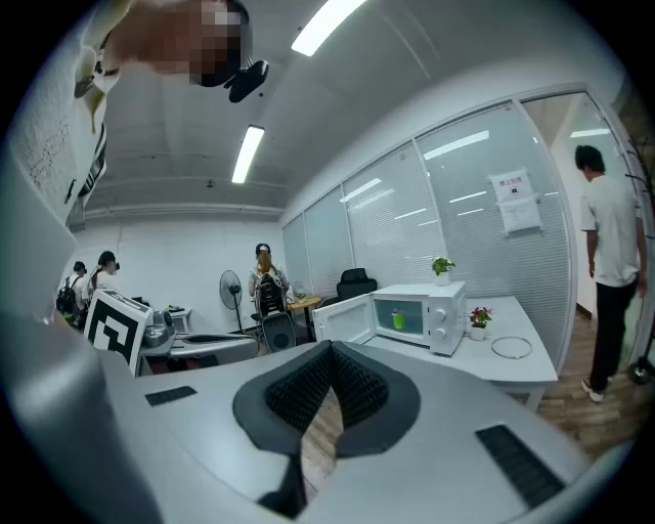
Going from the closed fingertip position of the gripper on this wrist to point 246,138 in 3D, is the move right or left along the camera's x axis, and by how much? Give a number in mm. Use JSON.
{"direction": "left", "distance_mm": 1025}

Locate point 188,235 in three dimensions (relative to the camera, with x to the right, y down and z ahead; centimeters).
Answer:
(-306.9, -58.8, 266.1)

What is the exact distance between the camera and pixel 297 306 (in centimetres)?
204.9

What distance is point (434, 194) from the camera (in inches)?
48.64

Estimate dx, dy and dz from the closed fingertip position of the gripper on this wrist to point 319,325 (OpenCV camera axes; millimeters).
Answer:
(-33, 218, 525)

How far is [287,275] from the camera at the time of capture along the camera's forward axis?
144.94 inches

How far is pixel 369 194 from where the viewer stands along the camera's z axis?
179.7 cm

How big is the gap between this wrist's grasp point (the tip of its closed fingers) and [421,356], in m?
0.69

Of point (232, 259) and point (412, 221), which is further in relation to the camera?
point (232, 259)

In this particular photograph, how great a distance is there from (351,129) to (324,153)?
2.076 ft

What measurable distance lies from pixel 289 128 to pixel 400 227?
2.59m

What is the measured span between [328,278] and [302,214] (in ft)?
4.66

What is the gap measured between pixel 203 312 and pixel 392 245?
12.186 feet

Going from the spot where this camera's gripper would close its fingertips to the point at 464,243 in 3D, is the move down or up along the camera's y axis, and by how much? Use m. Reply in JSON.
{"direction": "up", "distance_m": 0.225}

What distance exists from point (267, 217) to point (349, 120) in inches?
111.71

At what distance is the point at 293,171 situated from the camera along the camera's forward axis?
315.8 centimetres

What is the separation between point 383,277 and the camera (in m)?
1.75

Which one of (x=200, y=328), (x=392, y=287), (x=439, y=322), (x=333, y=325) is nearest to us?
(x=439, y=322)

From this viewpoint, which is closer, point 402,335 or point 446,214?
point 402,335

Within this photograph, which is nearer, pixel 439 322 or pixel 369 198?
pixel 439 322

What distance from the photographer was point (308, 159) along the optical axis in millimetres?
2697

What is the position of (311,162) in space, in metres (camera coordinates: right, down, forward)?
(-0.333, -1.919, 2.626)

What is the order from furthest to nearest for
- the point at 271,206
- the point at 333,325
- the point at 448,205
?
the point at 271,206, the point at 448,205, the point at 333,325

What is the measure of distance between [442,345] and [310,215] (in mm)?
2706

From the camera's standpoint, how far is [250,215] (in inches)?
137.13

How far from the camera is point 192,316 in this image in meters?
2.49

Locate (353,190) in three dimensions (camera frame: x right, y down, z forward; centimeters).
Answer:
(33.6, -98.6, 198.5)
